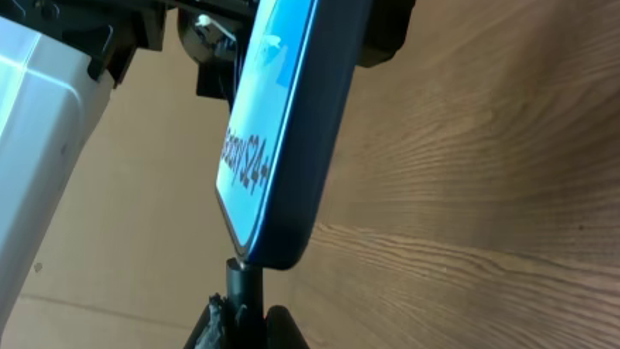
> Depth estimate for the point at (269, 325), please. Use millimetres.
81
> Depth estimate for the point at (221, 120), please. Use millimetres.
821
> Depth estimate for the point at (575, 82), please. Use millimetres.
342
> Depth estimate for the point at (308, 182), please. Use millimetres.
62
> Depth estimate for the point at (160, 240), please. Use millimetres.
771
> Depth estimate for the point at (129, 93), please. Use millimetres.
769
